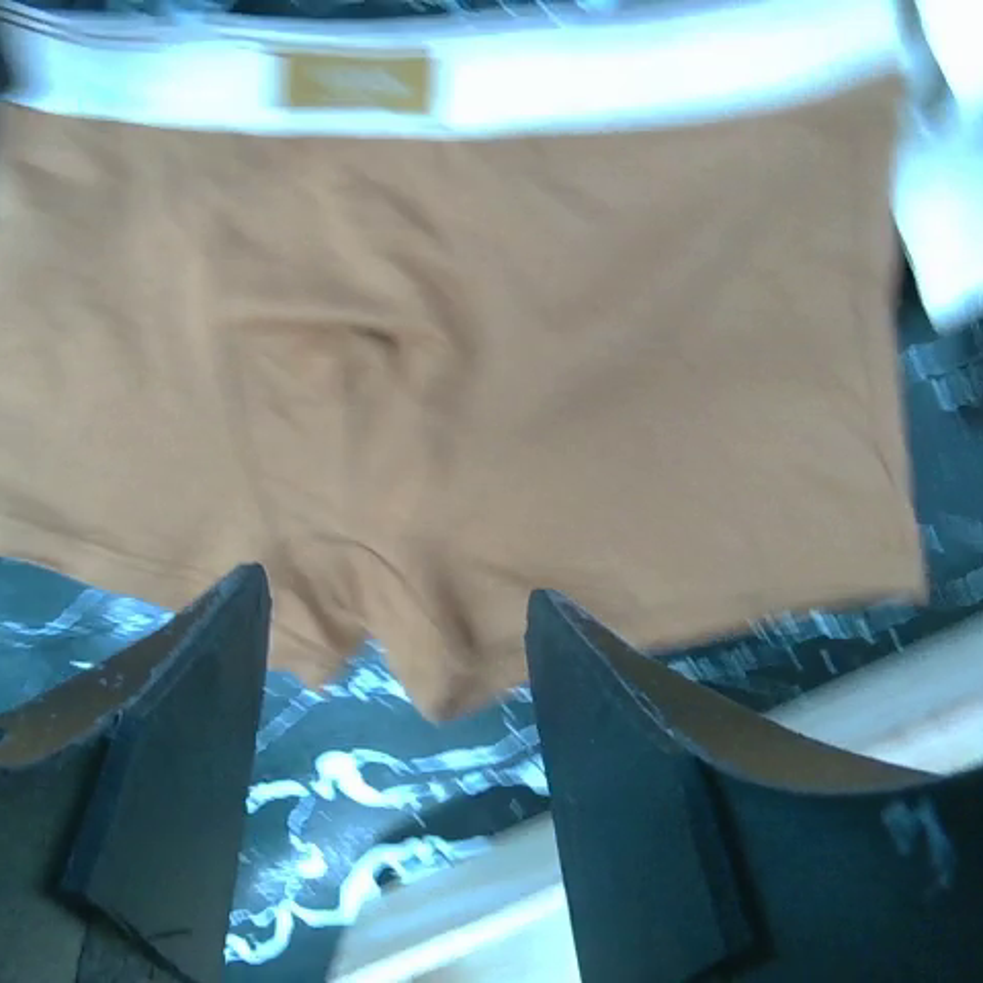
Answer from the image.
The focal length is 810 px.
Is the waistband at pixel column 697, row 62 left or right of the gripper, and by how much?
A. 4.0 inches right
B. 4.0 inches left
A
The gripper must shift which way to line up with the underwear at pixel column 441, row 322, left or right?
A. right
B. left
A
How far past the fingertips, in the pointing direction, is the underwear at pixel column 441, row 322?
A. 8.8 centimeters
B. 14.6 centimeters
B
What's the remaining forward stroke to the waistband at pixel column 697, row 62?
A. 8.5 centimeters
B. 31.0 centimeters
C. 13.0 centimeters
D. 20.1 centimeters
D
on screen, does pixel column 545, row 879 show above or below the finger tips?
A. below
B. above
A
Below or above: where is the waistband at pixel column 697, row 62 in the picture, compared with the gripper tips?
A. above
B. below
A
